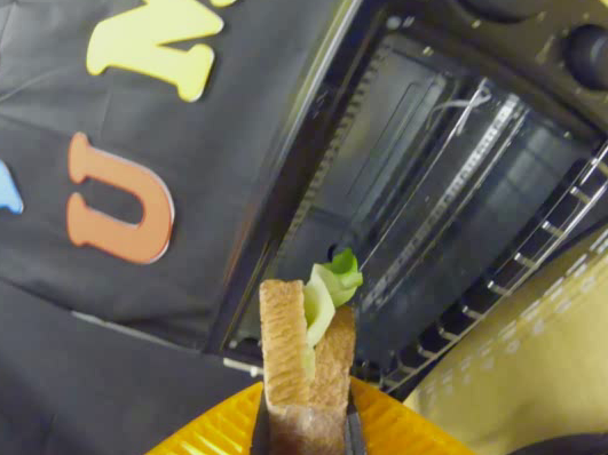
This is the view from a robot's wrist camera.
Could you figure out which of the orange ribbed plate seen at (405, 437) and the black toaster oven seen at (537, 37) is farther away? The black toaster oven
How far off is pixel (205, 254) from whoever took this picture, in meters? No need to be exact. 0.75 meters
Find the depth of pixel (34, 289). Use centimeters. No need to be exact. 87 centimeters
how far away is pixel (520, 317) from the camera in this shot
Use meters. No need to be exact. 0.22 meters
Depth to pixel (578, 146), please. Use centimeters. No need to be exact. 16 centimeters
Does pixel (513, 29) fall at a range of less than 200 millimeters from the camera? Yes
